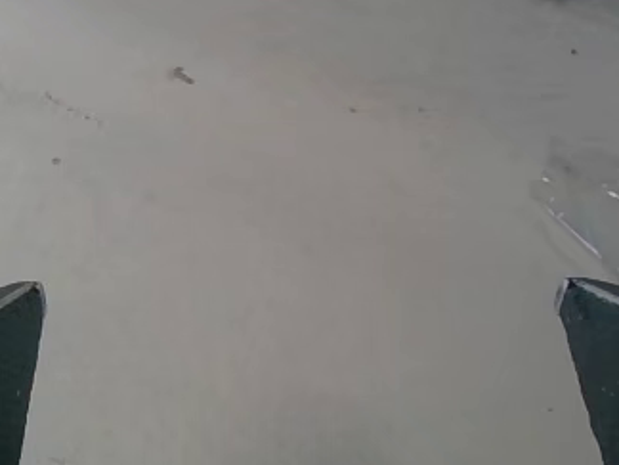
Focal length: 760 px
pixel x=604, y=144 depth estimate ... 23.6 centimeters
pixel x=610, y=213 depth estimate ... 21.1 centimeters
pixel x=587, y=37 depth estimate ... 28.4 centimeters
